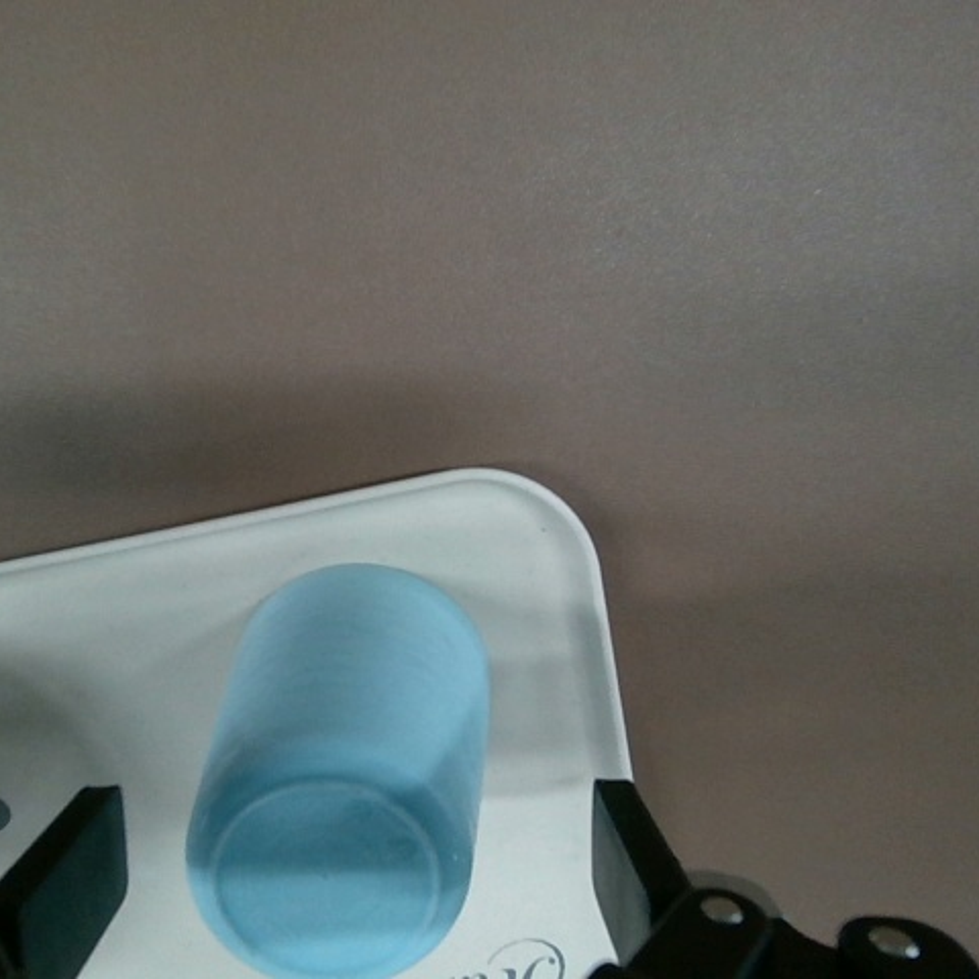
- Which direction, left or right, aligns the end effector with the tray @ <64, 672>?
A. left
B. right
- A. left
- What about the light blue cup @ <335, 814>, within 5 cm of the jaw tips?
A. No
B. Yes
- B. Yes
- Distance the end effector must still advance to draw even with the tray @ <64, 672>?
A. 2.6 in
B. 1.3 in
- A. 2.6 in
